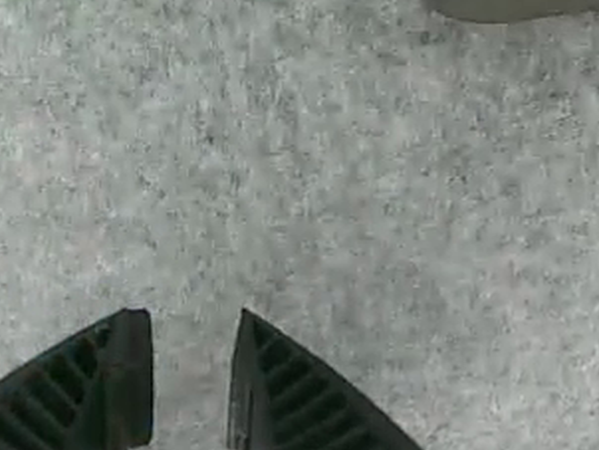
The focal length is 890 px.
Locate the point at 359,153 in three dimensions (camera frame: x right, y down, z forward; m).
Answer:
(0.015, -0.018, 0.223)

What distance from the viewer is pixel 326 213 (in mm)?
229

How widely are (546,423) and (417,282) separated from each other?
59 mm

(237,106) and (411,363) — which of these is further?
(411,363)

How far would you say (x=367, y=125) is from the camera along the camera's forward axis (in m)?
0.220

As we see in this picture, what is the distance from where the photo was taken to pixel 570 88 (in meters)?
0.221

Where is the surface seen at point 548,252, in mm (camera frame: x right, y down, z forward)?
(64, 7, 239)

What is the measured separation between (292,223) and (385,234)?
24 millimetres

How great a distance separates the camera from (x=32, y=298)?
230 millimetres

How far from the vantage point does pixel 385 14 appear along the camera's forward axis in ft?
0.687

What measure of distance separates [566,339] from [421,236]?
5.1cm

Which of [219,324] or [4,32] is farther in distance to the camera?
[219,324]

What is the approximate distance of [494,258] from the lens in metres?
0.238

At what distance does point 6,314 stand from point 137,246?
0.041 metres

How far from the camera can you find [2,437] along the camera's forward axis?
102mm

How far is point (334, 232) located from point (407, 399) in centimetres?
5.5

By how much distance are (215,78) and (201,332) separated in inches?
2.73

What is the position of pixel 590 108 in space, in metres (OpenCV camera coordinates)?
(0.070, -0.028, 0.224)

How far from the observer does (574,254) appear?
0.786 feet

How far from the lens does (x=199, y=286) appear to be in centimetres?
23.3
